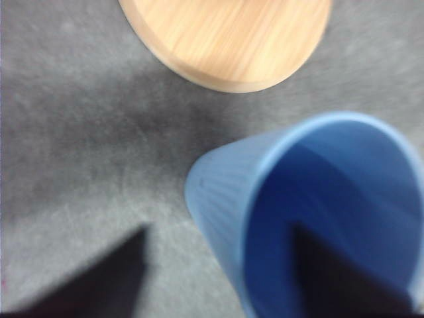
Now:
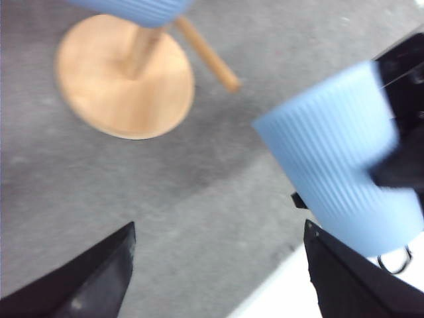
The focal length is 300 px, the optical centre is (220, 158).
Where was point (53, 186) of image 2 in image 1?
[43, 127]
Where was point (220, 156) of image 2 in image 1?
hidden
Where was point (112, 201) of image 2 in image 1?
[136, 182]
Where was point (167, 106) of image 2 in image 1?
[275, 45]
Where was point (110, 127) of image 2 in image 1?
[171, 52]
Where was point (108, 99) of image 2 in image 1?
[182, 0]
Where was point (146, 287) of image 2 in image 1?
out of view
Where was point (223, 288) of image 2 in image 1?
out of view
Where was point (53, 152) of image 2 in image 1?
[61, 66]
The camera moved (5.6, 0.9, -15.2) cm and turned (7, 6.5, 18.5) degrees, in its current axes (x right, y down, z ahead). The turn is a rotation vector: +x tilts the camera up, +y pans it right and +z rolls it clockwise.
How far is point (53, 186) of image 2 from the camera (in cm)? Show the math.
In image 1: (43, 127)
Lens distortion: small
Without the rotation = (43, 127) rotated by (-7, -6.5, -18.5) degrees = (-2, 231)
Parallax in x = -2 − 53 = -55 px
Pixels from centre = -2 − 220 = -222 px
Depth = (focal length × move right − pixels from centre × move ahead) / parallax = (300 × 5.6 − (-222) × (-15.2)) / (-55) = (1680 − 3374.4) / (-55) = -1694.4 / (-55) = 30.8 cm
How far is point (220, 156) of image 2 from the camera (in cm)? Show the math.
In image 1: hidden, so can't triangulate
Depth ≈ 39.5 cm
